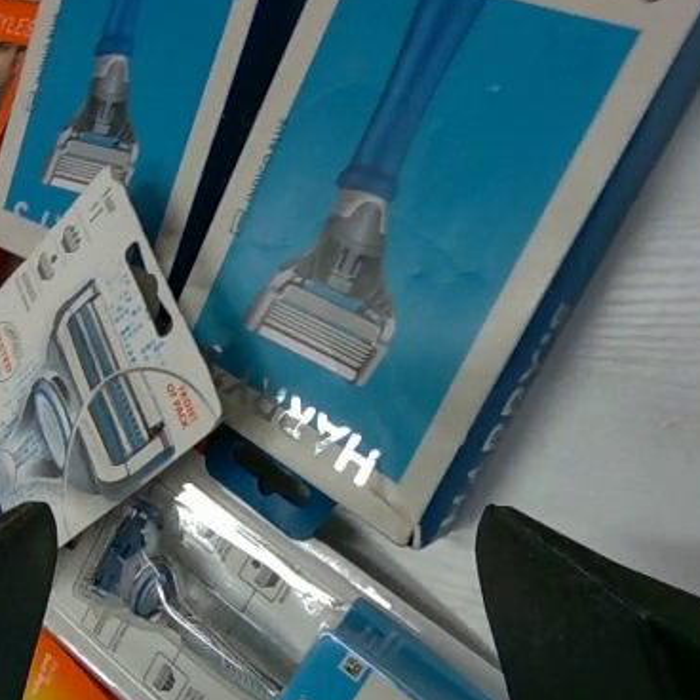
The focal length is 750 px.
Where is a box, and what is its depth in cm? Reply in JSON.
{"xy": [466, 120], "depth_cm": 20.7}
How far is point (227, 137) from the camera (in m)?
0.256
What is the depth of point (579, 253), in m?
0.199
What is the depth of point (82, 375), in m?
0.263
